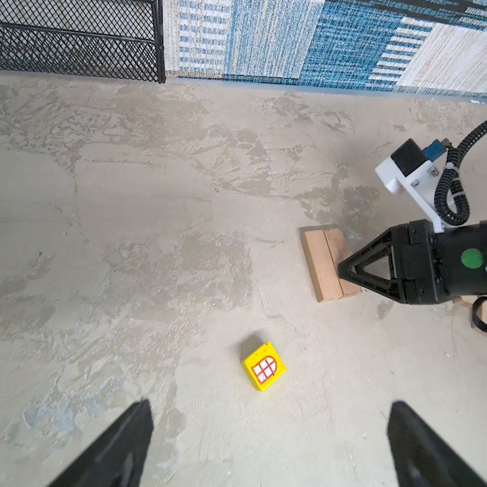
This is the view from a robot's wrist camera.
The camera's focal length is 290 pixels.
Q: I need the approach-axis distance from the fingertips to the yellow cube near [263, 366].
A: 11.7 cm
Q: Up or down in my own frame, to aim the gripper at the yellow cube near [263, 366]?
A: down
